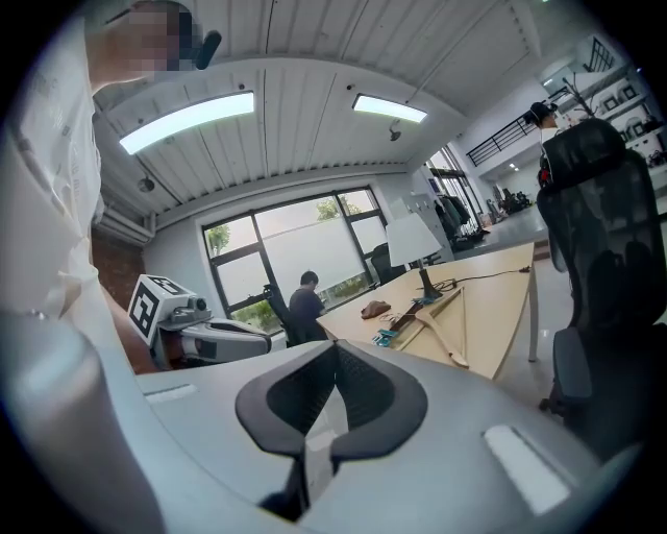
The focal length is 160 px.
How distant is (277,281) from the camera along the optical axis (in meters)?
2.52

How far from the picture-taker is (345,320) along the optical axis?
800mm

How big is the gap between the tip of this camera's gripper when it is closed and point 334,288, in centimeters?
273.3

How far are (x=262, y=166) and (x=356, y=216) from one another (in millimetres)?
1999

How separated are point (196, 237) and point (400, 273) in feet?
10.63

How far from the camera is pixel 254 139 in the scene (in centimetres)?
150.5

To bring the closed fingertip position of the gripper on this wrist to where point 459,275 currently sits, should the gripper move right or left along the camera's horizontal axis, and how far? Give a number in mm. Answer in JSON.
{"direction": "right", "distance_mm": 638}

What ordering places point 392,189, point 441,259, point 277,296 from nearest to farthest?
point 277,296 → point 441,259 → point 392,189

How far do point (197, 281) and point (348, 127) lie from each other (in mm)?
3197

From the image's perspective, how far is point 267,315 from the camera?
2401mm

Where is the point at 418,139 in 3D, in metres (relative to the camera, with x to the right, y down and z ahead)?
(1.695, -2.588, 2.535)

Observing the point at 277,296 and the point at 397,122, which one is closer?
the point at 277,296

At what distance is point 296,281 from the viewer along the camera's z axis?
262.3 cm

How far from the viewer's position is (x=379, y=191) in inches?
124.98

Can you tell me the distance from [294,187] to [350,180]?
3.744 ft

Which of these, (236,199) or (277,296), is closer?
(277,296)

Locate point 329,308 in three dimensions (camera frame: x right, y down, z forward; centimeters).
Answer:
(-11.8, 78.1, 273.2)

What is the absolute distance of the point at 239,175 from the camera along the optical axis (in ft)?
6.48

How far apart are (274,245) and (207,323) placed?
8.608 feet

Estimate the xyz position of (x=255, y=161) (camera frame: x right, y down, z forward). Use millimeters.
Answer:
(-1150, -1472, 1870)

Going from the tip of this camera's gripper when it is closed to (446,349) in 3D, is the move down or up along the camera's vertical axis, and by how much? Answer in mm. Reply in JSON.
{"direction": "down", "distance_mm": 137}

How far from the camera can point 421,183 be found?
3.65m

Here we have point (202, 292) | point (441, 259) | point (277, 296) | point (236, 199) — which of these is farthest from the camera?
point (441, 259)

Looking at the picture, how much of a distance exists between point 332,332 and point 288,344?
1.19 metres

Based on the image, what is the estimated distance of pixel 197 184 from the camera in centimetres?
167.1

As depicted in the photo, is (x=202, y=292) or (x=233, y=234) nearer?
(x=202, y=292)

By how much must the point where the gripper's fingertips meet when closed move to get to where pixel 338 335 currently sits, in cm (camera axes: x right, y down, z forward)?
(1.4, 25.5, 54.0)
